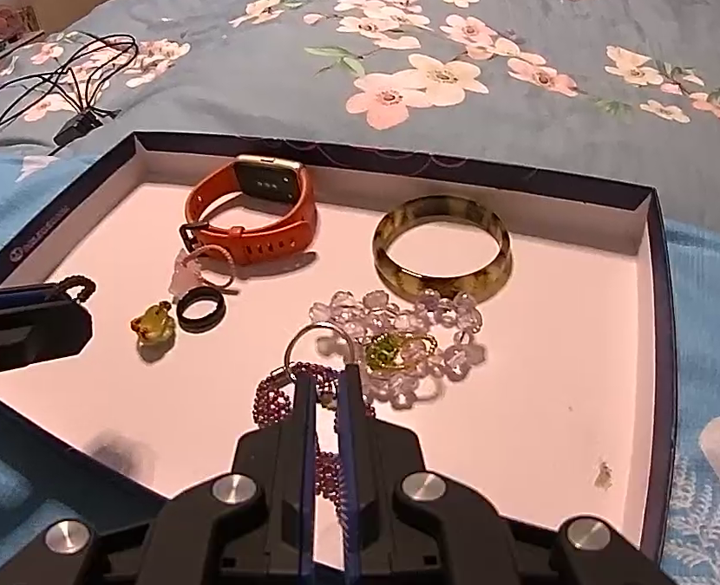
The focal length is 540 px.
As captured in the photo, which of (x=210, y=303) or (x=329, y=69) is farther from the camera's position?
(x=329, y=69)

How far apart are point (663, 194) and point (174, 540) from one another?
420 mm

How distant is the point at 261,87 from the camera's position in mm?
505

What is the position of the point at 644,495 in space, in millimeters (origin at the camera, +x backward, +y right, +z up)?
(-139, 88, -63)

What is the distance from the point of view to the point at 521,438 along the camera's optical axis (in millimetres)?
172

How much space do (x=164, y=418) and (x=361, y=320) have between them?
0.284 feet

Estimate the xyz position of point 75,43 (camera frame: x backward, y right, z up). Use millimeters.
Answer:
(-927, -603, 526)

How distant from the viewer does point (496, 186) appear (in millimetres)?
241

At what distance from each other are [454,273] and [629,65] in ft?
1.955

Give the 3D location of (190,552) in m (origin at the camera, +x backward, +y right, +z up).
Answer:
(-0.065, -0.023, -0.036)

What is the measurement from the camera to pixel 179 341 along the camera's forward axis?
218mm

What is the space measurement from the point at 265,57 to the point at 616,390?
510mm

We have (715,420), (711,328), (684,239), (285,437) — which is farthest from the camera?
(684,239)

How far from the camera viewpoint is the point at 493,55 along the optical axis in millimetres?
560

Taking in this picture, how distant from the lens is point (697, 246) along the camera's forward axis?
219mm

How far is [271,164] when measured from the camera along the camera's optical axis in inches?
10.40

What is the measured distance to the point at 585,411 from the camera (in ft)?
0.579

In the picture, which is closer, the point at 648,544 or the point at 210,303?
the point at 648,544

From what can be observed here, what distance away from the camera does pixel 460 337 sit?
0.199 metres

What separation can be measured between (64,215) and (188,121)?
26.5 cm

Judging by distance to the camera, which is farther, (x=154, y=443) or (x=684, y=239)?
(x=684, y=239)

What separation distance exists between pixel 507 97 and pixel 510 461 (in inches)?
15.92

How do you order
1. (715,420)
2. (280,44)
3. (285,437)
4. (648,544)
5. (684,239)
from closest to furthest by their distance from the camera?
(285,437) → (648,544) → (715,420) → (684,239) → (280,44)
